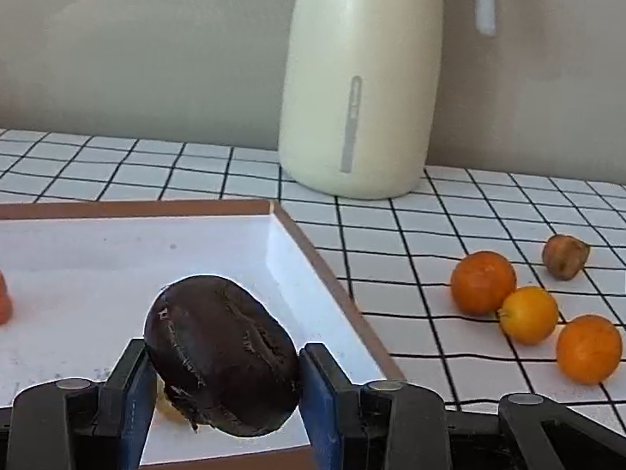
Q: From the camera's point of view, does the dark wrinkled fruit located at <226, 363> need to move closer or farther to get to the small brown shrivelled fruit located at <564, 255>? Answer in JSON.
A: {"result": "farther"}
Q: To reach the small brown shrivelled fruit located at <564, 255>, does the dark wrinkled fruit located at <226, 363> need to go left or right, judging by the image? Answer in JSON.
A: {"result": "right"}
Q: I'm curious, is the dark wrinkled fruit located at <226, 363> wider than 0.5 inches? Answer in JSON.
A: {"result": true}
